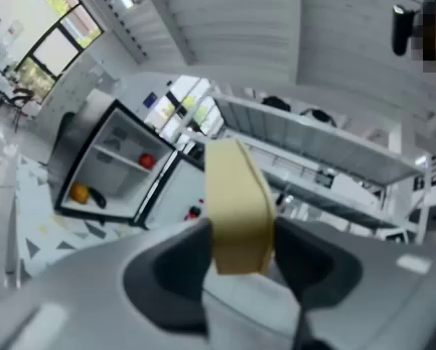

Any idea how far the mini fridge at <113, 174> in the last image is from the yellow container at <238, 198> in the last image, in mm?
The distance from the mini fridge at <113, 174> in the last image to the yellow container at <238, 198> in the last image is 889mm.

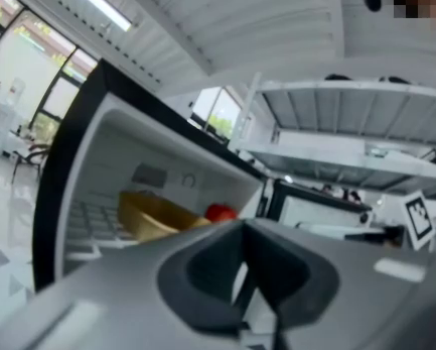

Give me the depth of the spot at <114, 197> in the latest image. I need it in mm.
The range from the camera to the spot at <114, 197> in the latest image is 317mm.

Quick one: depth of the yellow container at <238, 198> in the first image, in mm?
The range from the camera to the yellow container at <238, 198> in the first image is 107mm.

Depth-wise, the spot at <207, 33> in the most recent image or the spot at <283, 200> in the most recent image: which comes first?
Depth-wise, of the spot at <207, 33> in the most recent image and the spot at <283, 200> in the most recent image, the nearer is the spot at <283, 200> in the most recent image.

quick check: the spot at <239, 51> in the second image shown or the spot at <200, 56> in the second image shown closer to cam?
The nearer to the camera, of the spot at <239, 51> in the second image shown and the spot at <200, 56> in the second image shown, is the spot at <239, 51> in the second image shown.

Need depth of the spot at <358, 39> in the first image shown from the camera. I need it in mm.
Along the camera's viewing axis, the spot at <358, 39> in the first image shown is 660mm out.

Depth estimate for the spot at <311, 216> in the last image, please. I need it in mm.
The spot at <311, 216> in the last image sits 369mm from the camera.

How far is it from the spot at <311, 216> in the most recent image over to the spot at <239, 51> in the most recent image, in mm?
The vector from the spot at <311, 216> in the most recent image to the spot at <239, 51> in the most recent image has a length of 2183mm.

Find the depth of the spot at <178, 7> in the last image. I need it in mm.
The spot at <178, 7> in the last image has a depth from the camera of 1160mm.

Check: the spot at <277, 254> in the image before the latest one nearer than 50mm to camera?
no

